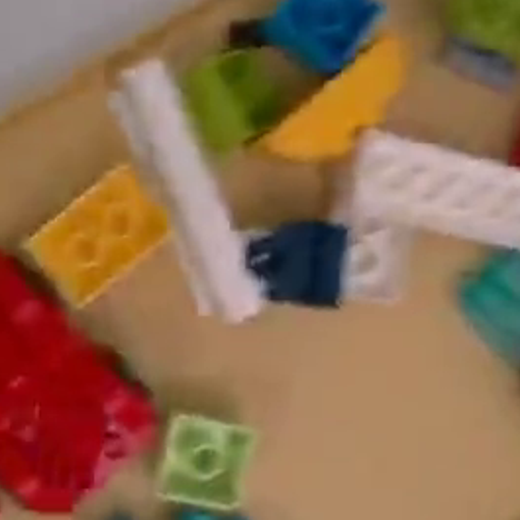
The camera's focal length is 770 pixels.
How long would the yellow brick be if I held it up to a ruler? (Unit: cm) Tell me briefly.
Somewhere around 4.8 centimetres.
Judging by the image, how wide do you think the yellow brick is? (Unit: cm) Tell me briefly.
Around 3.2 centimetres across.
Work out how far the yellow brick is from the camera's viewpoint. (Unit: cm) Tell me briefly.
I'd say 28.3 centimetres.
